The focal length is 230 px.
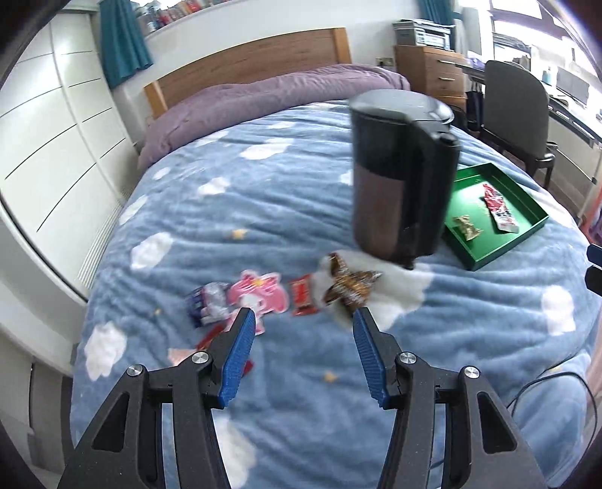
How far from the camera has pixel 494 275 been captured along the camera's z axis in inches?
10.79

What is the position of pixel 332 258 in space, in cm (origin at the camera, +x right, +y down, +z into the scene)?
(4.1, 0.6, 31.9)

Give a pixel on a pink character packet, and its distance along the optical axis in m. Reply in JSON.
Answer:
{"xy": [260, 293], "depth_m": 0.342}

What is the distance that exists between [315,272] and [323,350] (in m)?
0.12

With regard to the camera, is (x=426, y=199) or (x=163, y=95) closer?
(x=426, y=199)

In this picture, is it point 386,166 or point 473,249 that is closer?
point 386,166

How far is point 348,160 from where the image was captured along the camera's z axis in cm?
55.7

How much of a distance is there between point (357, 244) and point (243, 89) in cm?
126.3

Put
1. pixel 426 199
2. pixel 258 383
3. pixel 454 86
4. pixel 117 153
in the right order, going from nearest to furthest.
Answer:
pixel 426 199, pixel 258 383, pixel 117 153, pixel 454 86

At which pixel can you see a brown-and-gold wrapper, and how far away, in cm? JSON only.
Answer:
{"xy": [348, 288], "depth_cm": 28.4}

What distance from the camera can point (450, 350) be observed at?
0.760ft

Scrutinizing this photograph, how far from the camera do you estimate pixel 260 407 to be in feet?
0.81

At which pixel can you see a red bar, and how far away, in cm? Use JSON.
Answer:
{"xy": [303, 299], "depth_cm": 32.2}

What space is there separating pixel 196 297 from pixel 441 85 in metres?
2.06

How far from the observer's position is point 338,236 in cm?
39.3

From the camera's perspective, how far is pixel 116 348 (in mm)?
330

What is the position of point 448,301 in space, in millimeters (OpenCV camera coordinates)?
(206, 67, 274)

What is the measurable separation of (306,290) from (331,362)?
0.11 metres

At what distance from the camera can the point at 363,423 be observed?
210 millimetres

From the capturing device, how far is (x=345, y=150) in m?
0.58

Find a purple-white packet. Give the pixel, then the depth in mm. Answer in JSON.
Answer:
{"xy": [209, 305], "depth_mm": 321}
